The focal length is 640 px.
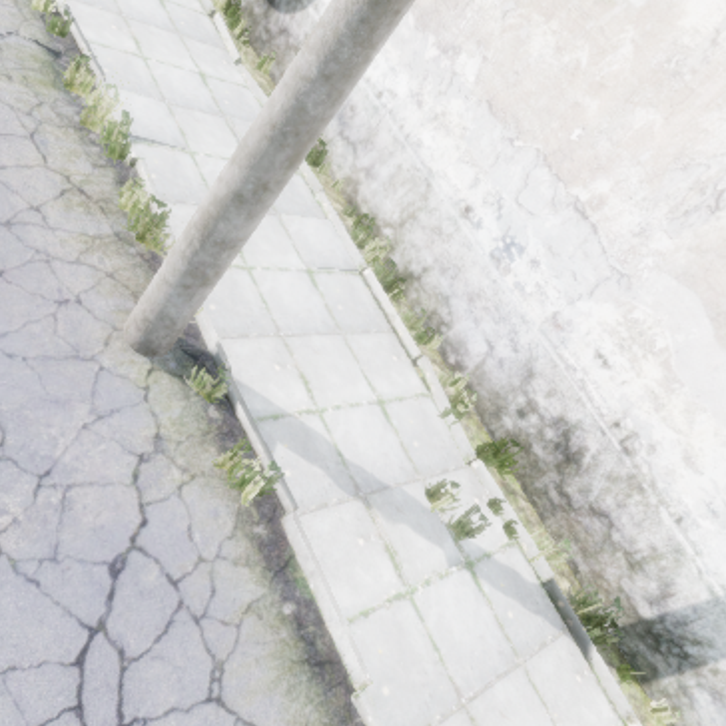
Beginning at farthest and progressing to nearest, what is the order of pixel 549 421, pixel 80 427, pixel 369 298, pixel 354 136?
pixel 354 136, pixel 369 298, pixel 549 421, pixel 80 427

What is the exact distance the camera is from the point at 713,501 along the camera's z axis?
705 centimetres

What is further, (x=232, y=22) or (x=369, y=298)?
(x=232, y=22)

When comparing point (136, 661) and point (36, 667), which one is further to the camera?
point (136, 661)

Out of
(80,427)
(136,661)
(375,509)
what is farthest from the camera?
(375,509)

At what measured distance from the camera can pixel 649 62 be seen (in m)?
7.14

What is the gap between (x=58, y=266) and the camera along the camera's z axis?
5730 mm

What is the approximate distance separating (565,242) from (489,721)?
5130mm

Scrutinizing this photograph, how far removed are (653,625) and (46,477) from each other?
6527 millimetres

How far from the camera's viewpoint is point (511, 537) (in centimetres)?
763

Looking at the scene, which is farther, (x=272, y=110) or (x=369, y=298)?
(x=369, y=298)

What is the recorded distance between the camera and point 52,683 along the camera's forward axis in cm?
385

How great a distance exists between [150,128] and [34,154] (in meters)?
1.86

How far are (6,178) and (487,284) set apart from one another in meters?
5.81

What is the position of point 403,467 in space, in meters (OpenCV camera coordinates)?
(0.40, 1.15, 7.21)

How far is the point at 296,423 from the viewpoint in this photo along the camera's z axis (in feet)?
21.5

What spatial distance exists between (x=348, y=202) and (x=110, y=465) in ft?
20.9

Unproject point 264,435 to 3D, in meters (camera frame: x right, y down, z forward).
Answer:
(-1.00, 0.70, 6.17)

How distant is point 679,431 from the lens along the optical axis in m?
7.20

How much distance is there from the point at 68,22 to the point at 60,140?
221 cm

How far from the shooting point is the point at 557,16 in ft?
25.4

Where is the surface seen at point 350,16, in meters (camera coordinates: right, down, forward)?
(-0.10, -2.08, 3.80)

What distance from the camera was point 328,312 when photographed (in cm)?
802
